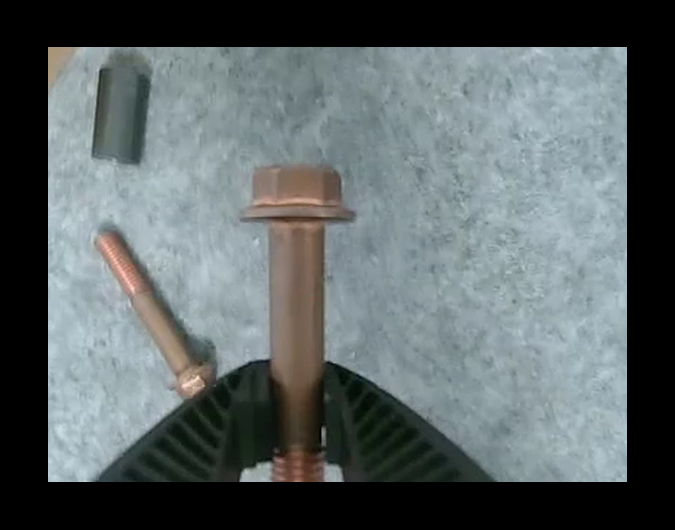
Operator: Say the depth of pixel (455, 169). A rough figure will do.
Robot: About 0.25 m.
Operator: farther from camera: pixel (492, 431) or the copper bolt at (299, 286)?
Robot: Pixel (492, 431).
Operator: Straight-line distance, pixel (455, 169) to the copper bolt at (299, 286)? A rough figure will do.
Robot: About 0.15 m.
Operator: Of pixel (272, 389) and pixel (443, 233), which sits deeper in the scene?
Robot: Pixel (443, 233).
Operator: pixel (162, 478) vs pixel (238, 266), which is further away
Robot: Pixel (238, 266).
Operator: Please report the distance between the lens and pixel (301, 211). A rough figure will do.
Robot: About 0.11 m.
